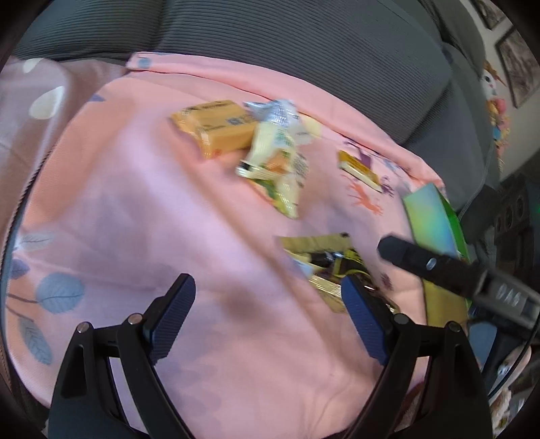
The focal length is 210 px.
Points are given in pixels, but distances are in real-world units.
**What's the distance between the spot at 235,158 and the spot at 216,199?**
about 5.7 cm

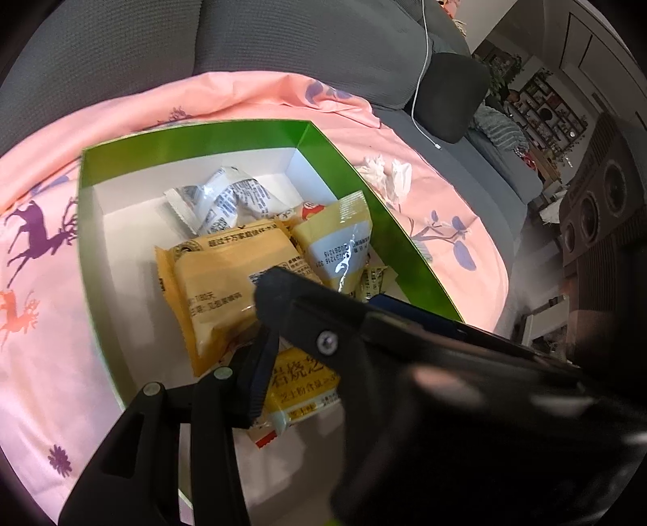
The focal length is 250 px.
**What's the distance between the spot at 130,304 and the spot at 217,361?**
about 8.5 cm

